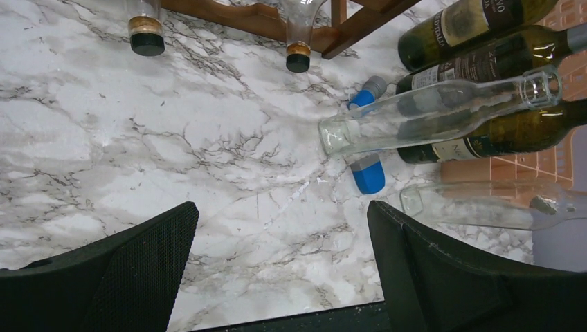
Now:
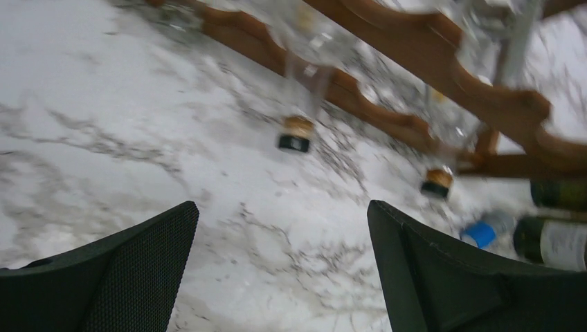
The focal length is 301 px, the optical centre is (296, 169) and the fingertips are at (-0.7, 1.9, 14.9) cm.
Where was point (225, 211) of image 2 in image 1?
[116, 129]
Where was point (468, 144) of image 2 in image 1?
[315, 16]
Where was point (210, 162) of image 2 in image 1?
[84, 88]
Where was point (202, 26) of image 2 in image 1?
out of view
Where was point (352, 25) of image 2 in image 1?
out of view
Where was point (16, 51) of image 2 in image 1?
out of view
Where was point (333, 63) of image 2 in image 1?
out of view
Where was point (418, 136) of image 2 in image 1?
[277, 27]
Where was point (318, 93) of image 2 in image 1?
out of view
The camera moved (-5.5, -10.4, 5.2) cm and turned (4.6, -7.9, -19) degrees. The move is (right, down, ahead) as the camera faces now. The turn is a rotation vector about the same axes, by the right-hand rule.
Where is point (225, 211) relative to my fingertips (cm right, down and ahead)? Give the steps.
Same point in image 1: (116, 129)
Lens distortion: small
Corrected for the turn = (116, 129) rotated by (-4.6, 7.9, 19) degrees = (186, 109)
Shift in y = 109 - 211 = -102 px
Pixels from centre = 109 - 169 = -60 px
Depth = (focal length · move down - pixels from centre · move ahead) / shift = (301 · (-10.4) - (-60) · 5.2) / (-102) = (-3130.4 - (-312)) / (-102) = -2818.4 / (-102) = 27.6 cm
Right of the camera = (x - centre x) · depth / focal length = (225 - 296) · 27.6 / 301 = -6.5 cm
Down from the camera = (y - centre y) · depth / focal length = (211 - 169) · 27.6 / 301 = 3.9 cm
Offset = (right, down, depth) - fingertips = (-6.5, 3.9, 27.6) - (-0.7, 1.9, 14.9) = (-5.8, 2.0, 12.7) cm
Between the fingers? no
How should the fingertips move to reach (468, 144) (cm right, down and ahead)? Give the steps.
Same point in image 1: (315, 16)
Lens distortion: small
Corrected for the turn = (315, 16) rotated by (-4.6, 7.9, 19) degrees = (400, 62)
Shift in y = 62 - 144 = -82 px
Pixels from centre = 62 - 169 = -107 px
Depth = (focal length · move down - pixels from centre · move ahead) / shift = (301 · (-10.4) - (-107) · 5.2) / (-82) = (-3130.4 - (-556.4)) / (-82) = -2574 / (-82) = 31.4 cm
Right of the camera ≈ 18.2 cm
Down from the camera ≈ -2.7 cm
Offset = (right, down, depth) - fingertips = (18.2, -2.7, 31.4) - (-0.7, 1.9, 14.9) = (18.9, -4.6, 16.5) cm
Between the fingers? no
